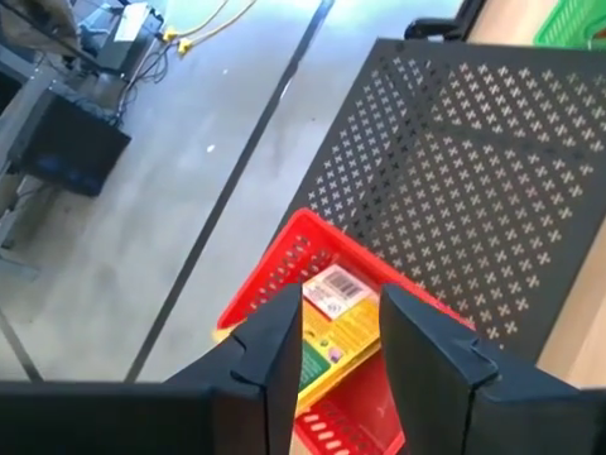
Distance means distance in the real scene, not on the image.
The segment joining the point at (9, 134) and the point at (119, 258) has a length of one hundred centimetres.
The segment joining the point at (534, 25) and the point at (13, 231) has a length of three hundred thirty-seven centimetres.
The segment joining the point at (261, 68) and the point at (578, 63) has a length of two hundred six centimetres.
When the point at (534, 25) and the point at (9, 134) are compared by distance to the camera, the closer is the point at (534, 25).
